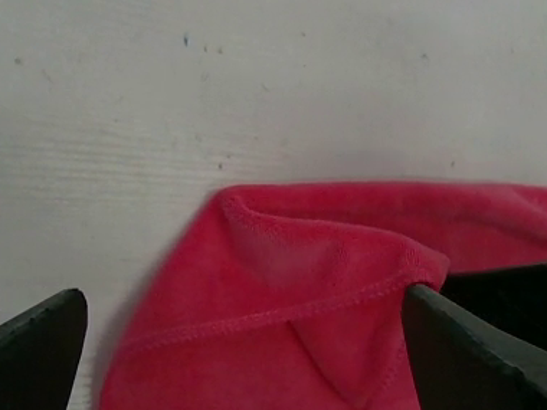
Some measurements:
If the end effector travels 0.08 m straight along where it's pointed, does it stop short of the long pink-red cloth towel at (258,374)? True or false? false
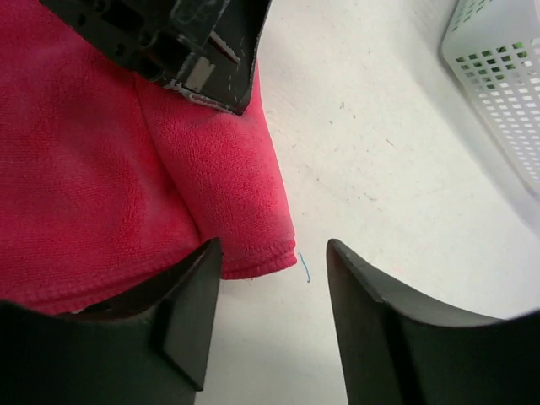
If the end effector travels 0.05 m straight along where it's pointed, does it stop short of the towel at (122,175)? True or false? false
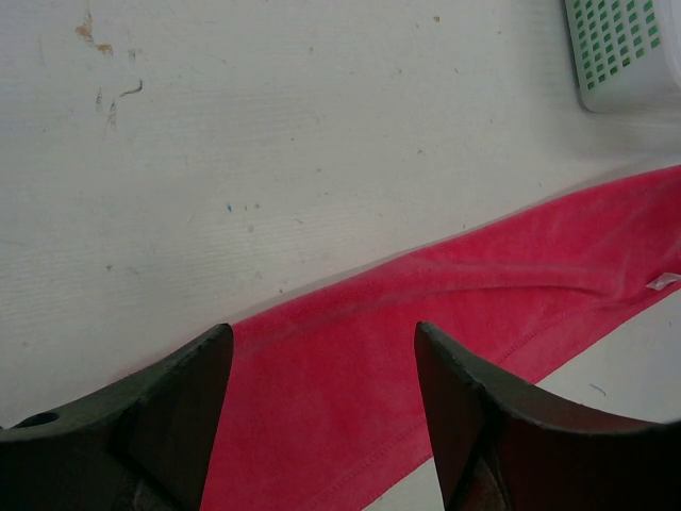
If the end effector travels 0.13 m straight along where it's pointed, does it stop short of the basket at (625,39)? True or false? true
